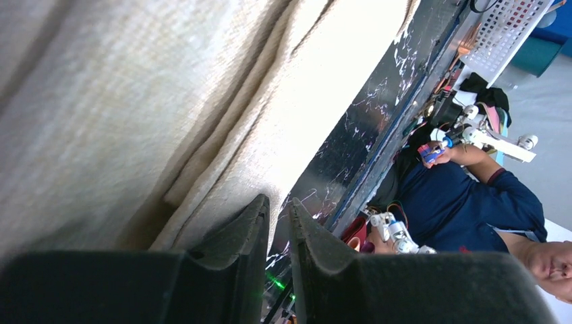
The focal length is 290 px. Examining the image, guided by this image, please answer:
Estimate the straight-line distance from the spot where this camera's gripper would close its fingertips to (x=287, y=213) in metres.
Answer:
0.070

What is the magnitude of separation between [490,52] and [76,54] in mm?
880

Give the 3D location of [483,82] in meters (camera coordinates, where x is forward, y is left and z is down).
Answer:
(2.096, -1.474, -0.597)

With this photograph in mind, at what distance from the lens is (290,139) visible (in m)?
0.139

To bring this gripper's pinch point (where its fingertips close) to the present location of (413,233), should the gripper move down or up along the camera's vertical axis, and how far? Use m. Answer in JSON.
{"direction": "down", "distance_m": 0.251}

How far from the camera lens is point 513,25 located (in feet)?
2.084

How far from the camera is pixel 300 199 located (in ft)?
0.733

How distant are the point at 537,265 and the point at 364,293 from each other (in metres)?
1.264

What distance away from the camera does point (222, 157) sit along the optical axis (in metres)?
0.094

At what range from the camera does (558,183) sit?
219.4 centimetres

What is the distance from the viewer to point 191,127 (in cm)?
8.2

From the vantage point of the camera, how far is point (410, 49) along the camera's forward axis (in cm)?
26.3

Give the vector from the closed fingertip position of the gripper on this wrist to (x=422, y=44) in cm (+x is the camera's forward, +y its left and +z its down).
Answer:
(15.0, -15.0, -14.2)

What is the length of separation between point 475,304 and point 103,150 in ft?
0.220

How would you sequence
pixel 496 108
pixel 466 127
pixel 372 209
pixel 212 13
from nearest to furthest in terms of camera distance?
pixel 212 13, pixel 466 127, pixel 372 209, pixel 496 108

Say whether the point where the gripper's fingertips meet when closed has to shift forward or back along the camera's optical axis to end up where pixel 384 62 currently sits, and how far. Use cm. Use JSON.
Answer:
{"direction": "forward", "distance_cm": 6.6}

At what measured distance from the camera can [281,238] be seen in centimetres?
24.0

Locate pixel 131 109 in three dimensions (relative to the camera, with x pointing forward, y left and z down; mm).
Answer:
(60, 31, -12)

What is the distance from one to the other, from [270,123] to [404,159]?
1.127 meters

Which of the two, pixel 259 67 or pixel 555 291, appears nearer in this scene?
pixel 259 67

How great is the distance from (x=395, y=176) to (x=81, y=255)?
45.43 inches

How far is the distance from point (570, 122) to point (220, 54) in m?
3.082

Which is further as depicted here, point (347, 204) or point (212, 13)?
point (347, 204)

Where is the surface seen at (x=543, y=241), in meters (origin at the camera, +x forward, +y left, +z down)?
(1.003, -0.915, 0.269)

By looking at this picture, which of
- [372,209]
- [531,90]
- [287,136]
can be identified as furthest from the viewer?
[531,90]

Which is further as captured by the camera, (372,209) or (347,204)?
(372,209)

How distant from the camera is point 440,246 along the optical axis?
3.550ft
